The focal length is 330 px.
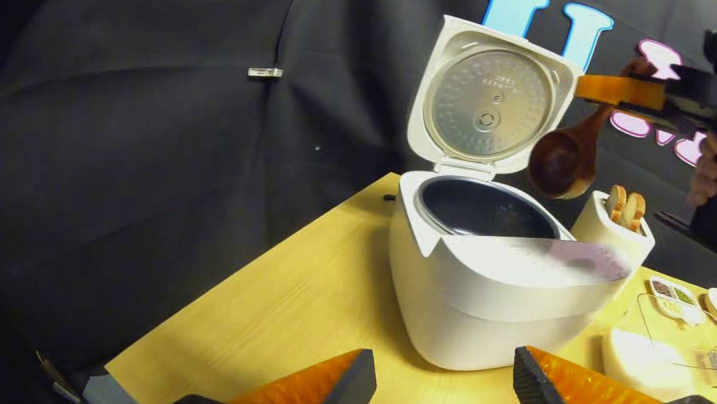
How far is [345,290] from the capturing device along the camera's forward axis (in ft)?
1.41

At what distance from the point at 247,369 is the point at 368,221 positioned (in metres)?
0.39

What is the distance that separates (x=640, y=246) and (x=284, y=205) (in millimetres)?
902

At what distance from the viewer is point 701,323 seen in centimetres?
33.6

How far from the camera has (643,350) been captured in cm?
28.5

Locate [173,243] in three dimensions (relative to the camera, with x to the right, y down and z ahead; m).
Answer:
(-0.510, 0.116, 0.756)

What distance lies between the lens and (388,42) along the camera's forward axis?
0.73 metres

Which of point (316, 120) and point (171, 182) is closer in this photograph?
point (171, 182)

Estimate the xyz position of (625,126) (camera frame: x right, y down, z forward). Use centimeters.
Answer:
(63.2, -22.4, 55.8)

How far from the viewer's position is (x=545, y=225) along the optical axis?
1.313 feet

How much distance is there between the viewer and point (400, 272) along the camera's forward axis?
0.38 m

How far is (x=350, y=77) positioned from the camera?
0.80 meters

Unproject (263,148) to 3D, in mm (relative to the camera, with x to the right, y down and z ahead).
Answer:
(-282, -173, 894)

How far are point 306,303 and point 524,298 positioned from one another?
272 millimetres

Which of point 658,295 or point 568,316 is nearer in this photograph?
point 568,316

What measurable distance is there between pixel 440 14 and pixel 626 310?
88.6 centimetres

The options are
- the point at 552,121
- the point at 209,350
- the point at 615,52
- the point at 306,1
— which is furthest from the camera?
the point at 306,1

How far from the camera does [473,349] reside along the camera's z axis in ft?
0.89

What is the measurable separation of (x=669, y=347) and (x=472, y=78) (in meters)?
0.61

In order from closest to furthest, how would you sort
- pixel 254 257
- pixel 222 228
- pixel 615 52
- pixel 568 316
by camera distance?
pixel 568 316, pixel 615 52, pixel 222 228, pixel 254 257

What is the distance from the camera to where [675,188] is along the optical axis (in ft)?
1.71

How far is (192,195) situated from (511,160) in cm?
75.1

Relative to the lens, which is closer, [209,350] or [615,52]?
[209,350]
